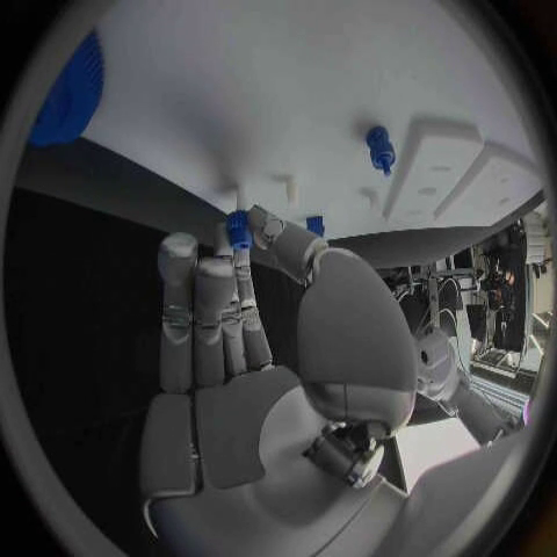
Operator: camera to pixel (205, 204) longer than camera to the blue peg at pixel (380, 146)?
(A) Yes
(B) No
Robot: (A) Yes
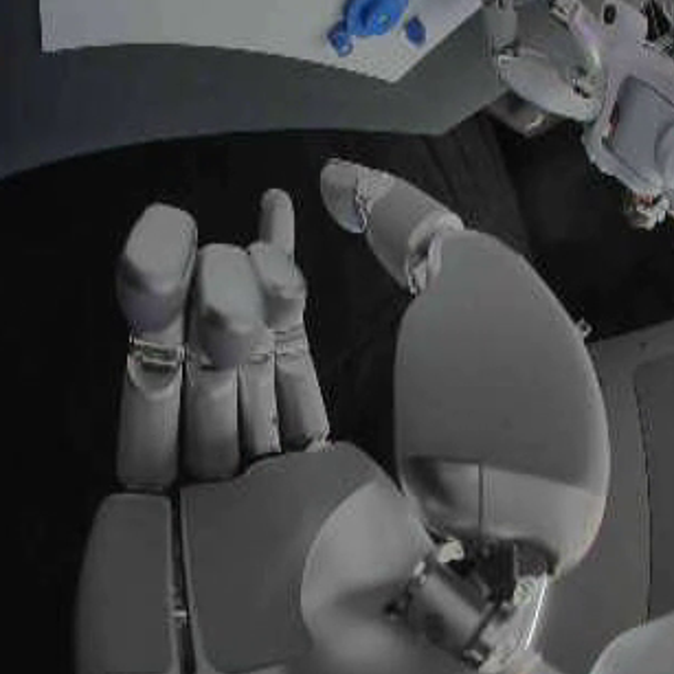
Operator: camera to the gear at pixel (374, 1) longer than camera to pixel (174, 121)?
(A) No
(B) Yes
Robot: (A) No
